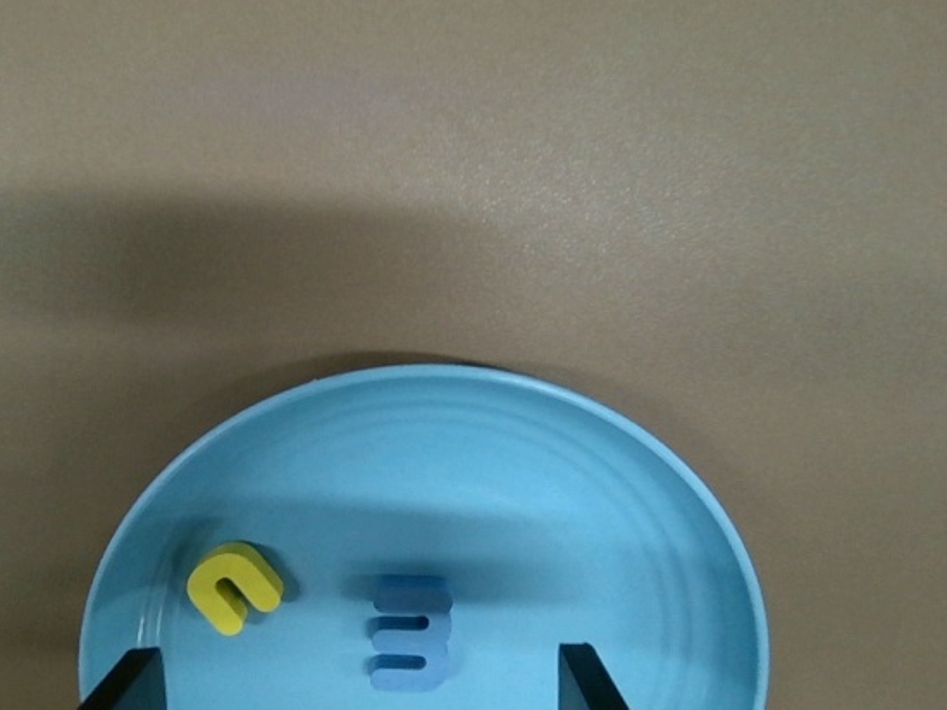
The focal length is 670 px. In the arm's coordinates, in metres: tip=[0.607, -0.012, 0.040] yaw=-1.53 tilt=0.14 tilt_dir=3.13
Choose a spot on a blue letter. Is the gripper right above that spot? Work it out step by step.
Blue letter: at (410, 633)
Spot straight below the gripper: (370, 573)
Gap right in the image: about 0.012 m
Gap up in the image: about -0.018 m
Image right, in the arm's axes = (cos(yaw), sin(yaw)) = (cos(-1.53), sin(-1.53)) = (0.041, -0.999)
Image up, in the arm's axes = (-sin(yaw), cos(yaw)) = (0.999, 0.041)
Move = gap right * image right + gap up * image up = 0.012 * (0.041, -0.999) + (-0.018) * (0.999, 0.041) = (-0.017, -0.013) m
Target = tip + move = (0.607, -0.012) + (-0.017, -0.013) = (0.590, -0.025) m
Distance to move = sqrt((-0.017)^2 + (-0.013)^2) = 0.021 m
Lined up (within 0.02 m)? 0.021 >= 0.02, so no
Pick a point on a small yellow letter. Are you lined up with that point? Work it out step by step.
Small yellow letter: at (236, 586)
Spot straight below the gripper: (370, 573)
Gap right in the image: about -0.041 m
Gap up in the image: about -0.004 m
Image right, in the arm's axes = (cos(yaw), sin(yaw)) = (cos(-1.53), sin(-1.53)) = (0.041, -0.999)
Image up, in the arm's axes = (-sin(yaw), cos(yaw)) = (0.999, 0.041)
Move = gap right * image right + gap up * image up = -0.041 * (0.041, -0.999) + (-0.004) * (0.999, 0.041) = (-0.006, 0.041) m
Target = tip + move = (0.607, -0.012) + (-0.006, 0.041) = (0.601, 0.029) m
Distance to move = sqrt((-0.006)^2 + 0.041^2) = 0.041 m
Lined up (within 0.02 m)? 0.041 >= 0.02, so no
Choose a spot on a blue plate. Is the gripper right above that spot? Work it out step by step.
Blue plate: at (629, 510)
Spot straight below the gripper: (370, 573)
Gap right in the image: about 0.076 m
Gap up in the image: about 0.022 m
Image right, in the arm's axes = (cos(yaw), sin(yaw)) = (cos(-1.53), sin(-1.53)) = (0.041, -0.999)
Image up, in the arm's axes = (-sin(yaw), cos(yaw)) = (0.999, 0.041)
Move = gap right * image right + gap up * image up = 0.076 * (0.041, -0.999) + 0.022 * (0.999, 0.041) = (0.025, -0.075) m
Target = tip + move = (0.607, -0.012) + (0.025, -0.075) = (0.632, -0.087) m
Distance to move = sqrt(0.025^2 + (-0.075)^2) = 0.079 m
Lined up (within 0.02 m)? 0.079 >= 0.02, so no
